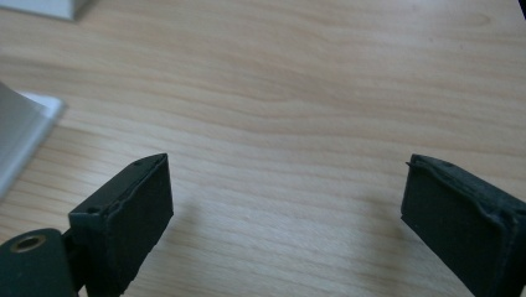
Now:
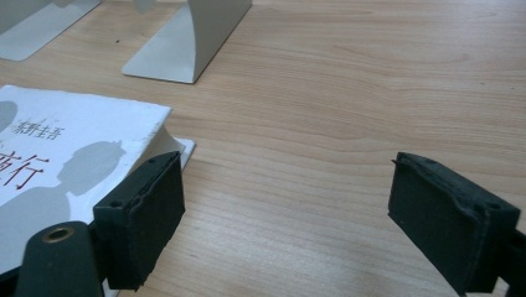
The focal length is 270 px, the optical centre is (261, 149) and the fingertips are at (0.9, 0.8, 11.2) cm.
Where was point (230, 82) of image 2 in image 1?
[126, 21]
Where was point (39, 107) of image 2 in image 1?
out of view
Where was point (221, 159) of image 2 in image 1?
[100, 125]
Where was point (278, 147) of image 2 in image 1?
[180, 111]
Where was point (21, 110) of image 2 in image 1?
out of view
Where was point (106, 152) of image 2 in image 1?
out of view
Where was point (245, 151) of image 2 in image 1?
[135, 115]
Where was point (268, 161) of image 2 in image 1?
[165, 129]
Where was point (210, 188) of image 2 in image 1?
[80, 168]
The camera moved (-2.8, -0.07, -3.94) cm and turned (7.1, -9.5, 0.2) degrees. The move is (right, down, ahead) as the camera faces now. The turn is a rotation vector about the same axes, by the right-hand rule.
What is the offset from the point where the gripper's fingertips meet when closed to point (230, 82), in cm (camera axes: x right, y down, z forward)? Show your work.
In image 1: (126, 21)
Lens distortion: small
Corrected for the turn = (126, 21) rotated by (-7.1, 9.5, -0.2) degrees = (183, 67)
Disparity in x = 183 - 230 = -47 px
Pixels from centre = 183 - 261 = -78 px
Depth = (focal length * move right - pixels from centre * move ahead) / disparity = (270 * (-2.8) - (-78) * (-3.94)) / (-47) = (-756 - 307.32) / (-47) = -1063.32 / (-47) = 22.6 cm
Right of the camera = (x - centre x) * depth / focal length = (230 - 261) * 22.6 / 270 = -2.6 cm
Down from the camera = (y - centre y) * depth / focal length = (82 - 149) * 22.6 / 270 = -5.6 cm
From the fingertips = (right, down, depth) - fingertips = (-2.6, -5.6, 22.6) - (0.9, 0.8, 11.2) = (-3.5, -6.4, 11.4) cm
Between the fingers? no
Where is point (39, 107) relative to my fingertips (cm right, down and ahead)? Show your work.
In image 1: out of view, so can't triangulate
Depth ≈ 17.0 cm
Right of the camera ≈ -14.2 cm
Down from the camera ≈ -2.7 cm
From the fingertips = (right, down, depth) - fingertips = (-14.2, -2.7, 17.0) - (0.9, 0.8, 11.2) = (-15.1, -3.5, 5.8) cm
Between the fingers? no
